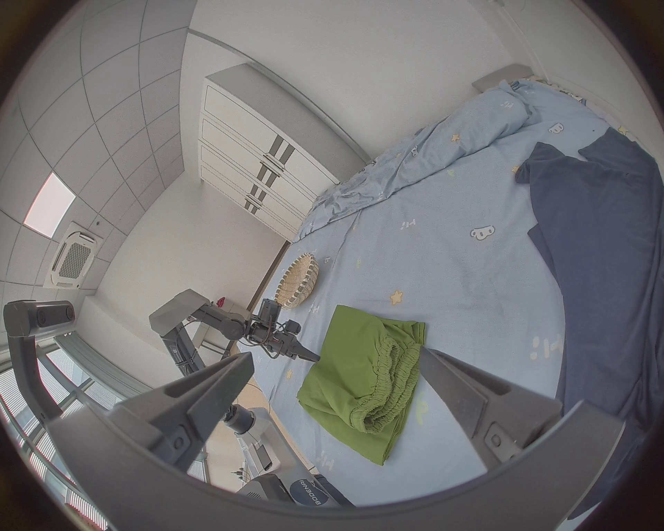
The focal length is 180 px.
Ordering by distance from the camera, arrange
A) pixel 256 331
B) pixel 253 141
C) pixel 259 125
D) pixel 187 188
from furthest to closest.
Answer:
1. pixel 187 188
2. pixel 253 141
3. pixel 259 125
4. pixel 256 331

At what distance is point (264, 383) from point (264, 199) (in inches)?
80.69

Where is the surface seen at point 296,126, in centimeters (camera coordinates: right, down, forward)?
(-29.0, -116.8, 125.3)

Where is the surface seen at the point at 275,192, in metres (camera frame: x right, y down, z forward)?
(-0.620, -0.833, 1.886)

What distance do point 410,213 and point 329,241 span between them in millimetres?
465

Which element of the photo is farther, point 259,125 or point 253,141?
point 253,141

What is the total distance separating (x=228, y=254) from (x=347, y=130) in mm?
3094

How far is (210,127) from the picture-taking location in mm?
1280

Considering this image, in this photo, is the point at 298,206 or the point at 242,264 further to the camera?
the point at 242,264

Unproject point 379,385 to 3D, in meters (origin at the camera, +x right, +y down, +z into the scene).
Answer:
(0.084, 0.205, 0.268)

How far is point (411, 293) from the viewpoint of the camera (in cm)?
37.2

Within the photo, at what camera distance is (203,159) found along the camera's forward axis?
1752mm

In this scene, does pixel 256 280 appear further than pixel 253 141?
Yes

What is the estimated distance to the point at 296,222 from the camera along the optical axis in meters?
2.258

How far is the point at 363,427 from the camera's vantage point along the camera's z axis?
204mm

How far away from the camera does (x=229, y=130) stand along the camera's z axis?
1.278 meters

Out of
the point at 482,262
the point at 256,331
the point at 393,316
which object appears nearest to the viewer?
the point at 482,262

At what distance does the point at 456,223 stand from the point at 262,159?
1.751 metres

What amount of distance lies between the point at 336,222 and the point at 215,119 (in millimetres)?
1578

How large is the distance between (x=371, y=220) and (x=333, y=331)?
469mm

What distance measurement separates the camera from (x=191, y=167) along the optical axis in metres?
2.842

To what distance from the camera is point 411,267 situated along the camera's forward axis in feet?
1.353

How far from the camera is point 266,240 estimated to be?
3.783 meters
